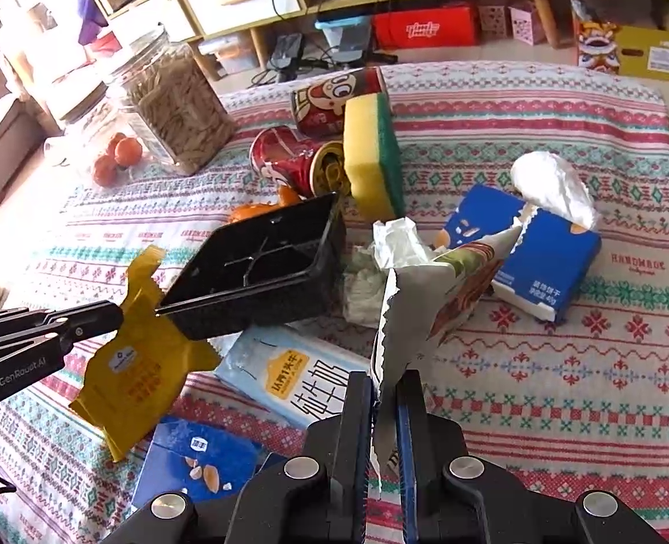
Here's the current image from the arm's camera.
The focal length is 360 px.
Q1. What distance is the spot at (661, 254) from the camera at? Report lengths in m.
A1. 0.19 m

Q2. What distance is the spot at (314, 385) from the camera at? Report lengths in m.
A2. 0.19 m

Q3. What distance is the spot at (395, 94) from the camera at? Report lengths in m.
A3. 0.38 m

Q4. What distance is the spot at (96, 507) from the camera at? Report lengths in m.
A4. 0.22 m

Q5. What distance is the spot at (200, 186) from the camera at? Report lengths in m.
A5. 0.39 m

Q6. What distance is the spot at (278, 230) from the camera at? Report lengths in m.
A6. 0.28 m

